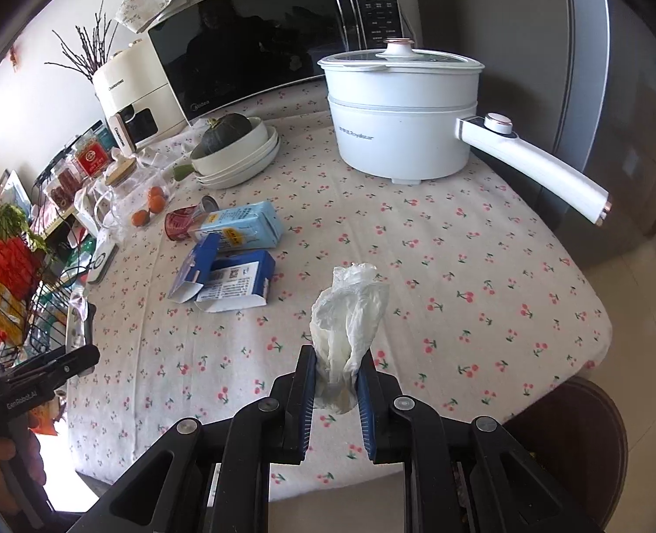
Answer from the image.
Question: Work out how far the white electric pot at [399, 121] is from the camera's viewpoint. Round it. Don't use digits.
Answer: twenty-eight centimetres

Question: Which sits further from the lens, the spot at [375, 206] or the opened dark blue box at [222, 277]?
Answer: the spot at [375, 206]

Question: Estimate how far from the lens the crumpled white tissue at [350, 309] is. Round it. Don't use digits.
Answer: eleven centimetres

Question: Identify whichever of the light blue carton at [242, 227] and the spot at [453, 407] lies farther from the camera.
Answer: the light blue carton at [242, 227]

